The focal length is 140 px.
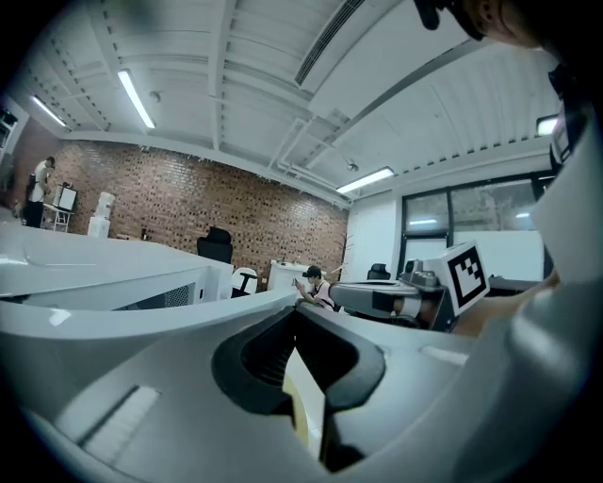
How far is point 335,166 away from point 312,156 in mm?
537

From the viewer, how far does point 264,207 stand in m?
2.75

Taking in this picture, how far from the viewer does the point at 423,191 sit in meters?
2.17

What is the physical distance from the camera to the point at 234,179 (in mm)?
2492

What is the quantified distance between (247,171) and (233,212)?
2.944 ft

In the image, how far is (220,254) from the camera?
59.73 inches

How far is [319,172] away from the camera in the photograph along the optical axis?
9.497 ft

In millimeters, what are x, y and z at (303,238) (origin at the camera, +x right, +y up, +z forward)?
(98, 42, 3113)

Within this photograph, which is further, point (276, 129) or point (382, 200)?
point (382, 200)

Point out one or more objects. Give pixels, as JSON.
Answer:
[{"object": "microwave", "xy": [95, 274]}]

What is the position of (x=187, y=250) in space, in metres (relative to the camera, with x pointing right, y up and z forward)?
(-1.983, -0.183, 2.133)

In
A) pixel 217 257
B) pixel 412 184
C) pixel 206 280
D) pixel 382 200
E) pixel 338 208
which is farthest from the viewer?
pixel 338 208

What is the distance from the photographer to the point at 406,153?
1.78 m

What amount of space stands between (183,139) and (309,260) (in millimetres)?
3717

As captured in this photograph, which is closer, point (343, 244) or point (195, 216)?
point (195, 216)

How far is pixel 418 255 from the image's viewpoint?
84.74 inches

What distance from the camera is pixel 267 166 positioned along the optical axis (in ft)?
8.99

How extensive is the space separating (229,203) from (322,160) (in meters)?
1.95
